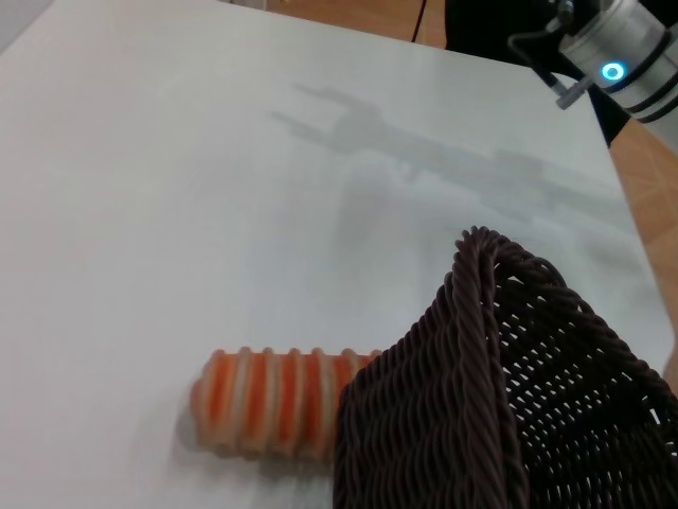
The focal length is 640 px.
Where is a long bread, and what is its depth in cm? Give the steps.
Location: (278, 402)
Edge pixels: (281, 457), (285, 354)
Span in pixels = √((285 - 281)² + (457 - 354)²) = 103 px
Physical span ≈ 6.0 cm
Depth = focal length × physical span / span in pixels = 640 × 6.0 / 103 = 37.3 cm
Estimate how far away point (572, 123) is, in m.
0.692
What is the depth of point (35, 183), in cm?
48.5
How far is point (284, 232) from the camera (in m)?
0.498
